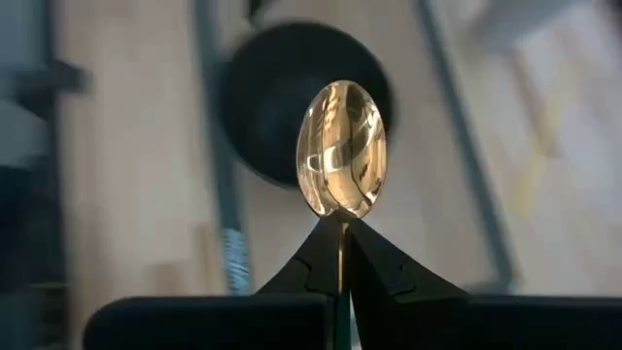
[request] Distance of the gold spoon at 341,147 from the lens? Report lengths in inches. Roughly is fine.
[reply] Roughly 4 in from the viewpoint.
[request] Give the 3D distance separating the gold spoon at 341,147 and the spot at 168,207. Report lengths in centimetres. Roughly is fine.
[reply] They're about 23 cm apart.
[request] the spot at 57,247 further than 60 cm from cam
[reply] no
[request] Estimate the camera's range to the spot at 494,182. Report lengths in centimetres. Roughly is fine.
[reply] 35 cm, roughly.
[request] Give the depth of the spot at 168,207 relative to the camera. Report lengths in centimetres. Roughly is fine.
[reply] It's about 28 cm away.
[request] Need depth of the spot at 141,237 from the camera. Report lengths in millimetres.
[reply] Around 271 mm.
